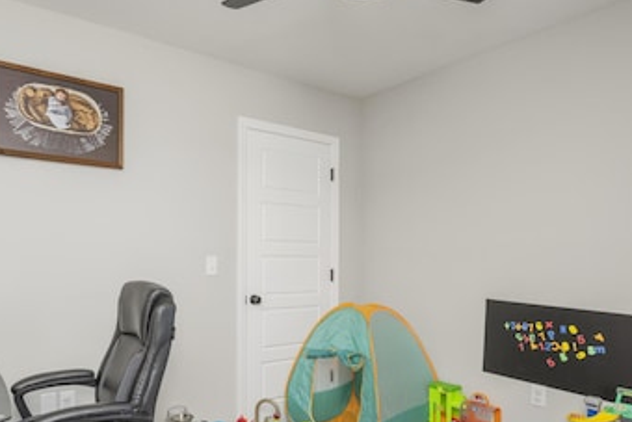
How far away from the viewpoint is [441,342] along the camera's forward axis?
334 centimetres

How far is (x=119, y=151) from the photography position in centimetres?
262

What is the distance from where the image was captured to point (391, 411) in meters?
2.88

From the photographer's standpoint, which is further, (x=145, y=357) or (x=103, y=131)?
(x=103, y=131)

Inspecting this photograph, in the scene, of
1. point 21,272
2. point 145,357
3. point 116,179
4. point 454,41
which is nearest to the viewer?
point 145,357

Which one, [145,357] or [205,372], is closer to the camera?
[145,357]

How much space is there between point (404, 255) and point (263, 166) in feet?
4.21

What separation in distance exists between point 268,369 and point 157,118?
1868 millimetres

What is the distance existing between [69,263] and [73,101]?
0.89 m

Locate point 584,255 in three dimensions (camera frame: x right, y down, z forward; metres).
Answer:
(1.46, 0.27, 2.78)

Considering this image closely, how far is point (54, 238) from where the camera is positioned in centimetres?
236

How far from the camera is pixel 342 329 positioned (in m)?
3.15

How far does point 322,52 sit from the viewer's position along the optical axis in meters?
3.15

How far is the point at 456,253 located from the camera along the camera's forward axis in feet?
11.0

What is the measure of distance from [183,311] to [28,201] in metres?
1.10

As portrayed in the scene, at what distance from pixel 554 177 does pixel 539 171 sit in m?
0.09

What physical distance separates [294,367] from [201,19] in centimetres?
227

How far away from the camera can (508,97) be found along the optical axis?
3.18 meters

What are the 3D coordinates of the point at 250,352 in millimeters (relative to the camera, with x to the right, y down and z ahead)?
(-476, 997, 3124)

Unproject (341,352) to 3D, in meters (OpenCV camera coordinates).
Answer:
(0.15, 0.96, 3.07)

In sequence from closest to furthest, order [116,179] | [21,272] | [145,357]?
1. [145,357]
2. [21,272]
3. [116,179]

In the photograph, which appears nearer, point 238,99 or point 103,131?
point 103,131

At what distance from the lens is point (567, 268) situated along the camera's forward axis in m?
2.83
